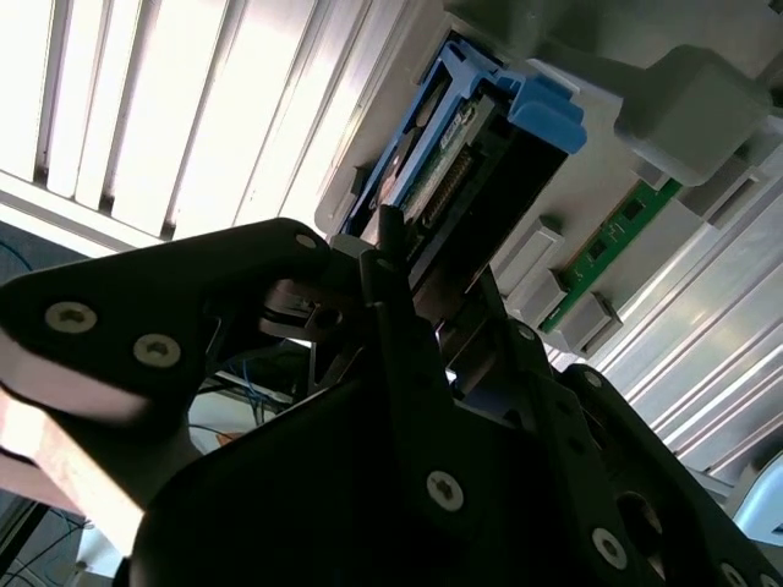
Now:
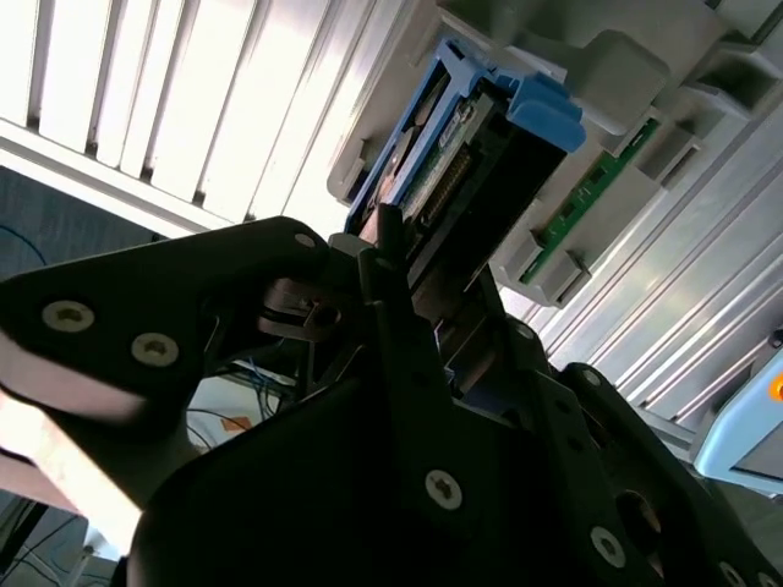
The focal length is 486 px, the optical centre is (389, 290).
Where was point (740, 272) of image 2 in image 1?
out of view
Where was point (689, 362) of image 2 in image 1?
[727, 411]
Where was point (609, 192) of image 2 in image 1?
[645, 227]
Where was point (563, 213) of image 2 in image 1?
[591, 252]
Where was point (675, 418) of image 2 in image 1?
[710, 469]
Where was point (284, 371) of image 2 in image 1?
[280, 387]
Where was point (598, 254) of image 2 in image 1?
[631, 295]
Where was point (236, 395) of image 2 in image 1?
[232, 411]
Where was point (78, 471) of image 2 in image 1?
on the gripper
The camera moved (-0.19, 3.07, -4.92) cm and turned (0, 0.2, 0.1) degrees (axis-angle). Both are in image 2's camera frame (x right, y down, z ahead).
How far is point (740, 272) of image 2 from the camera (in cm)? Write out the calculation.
In image 1: out of view, so can't triangulate
Depth by eye ≈ 38.0 cm
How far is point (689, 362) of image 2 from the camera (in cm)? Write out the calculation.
In image 1: (727, 411)
Lens distortion: small
Corrected for the turn = (727, 411) rotated by (0, -0.2, -0.1) degrees = (725, 410)
Disparity in y = 410 − 362 = 48 px
Pixels from centre = 410 − 290 = 120 px
Depth = (focal length × move down − pixels from centre × move ahead) / disparity = (486 × 3.07 − 120 × (-4.92)) / 48 = (1492.02 − (-590.4)) / 48 = 2082.42 / 48 = 43.4 cm
